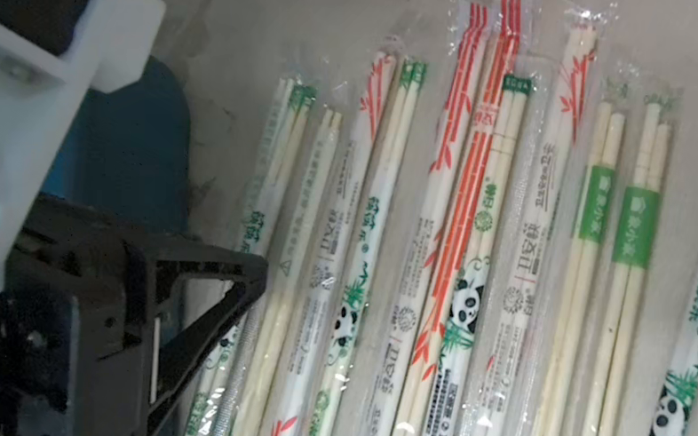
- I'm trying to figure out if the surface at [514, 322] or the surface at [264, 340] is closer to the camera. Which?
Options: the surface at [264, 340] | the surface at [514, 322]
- the surface at [514, 322]
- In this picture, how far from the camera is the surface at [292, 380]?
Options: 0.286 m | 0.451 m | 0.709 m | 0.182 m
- 0.286 m
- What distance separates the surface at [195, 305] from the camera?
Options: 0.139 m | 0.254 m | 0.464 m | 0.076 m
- 0.254 m
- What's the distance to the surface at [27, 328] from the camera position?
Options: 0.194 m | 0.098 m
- 0.194 m
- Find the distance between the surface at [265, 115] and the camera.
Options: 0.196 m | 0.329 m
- 0.329 m
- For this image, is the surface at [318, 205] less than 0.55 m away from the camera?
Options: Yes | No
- Yes
